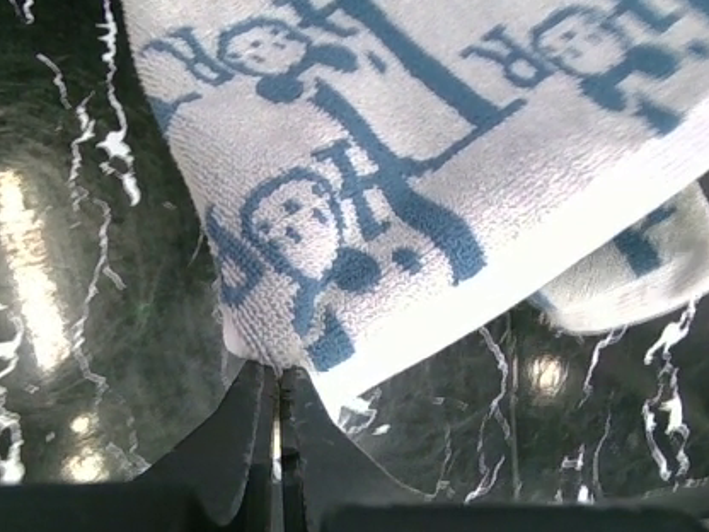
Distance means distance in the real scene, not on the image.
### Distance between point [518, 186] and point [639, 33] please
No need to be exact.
around 3 inches

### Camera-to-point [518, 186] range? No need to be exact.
around 7 inches

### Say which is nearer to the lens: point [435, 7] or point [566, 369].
point [435, 7]

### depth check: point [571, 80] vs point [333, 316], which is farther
point [571, 80]

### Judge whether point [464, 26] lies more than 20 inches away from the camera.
no

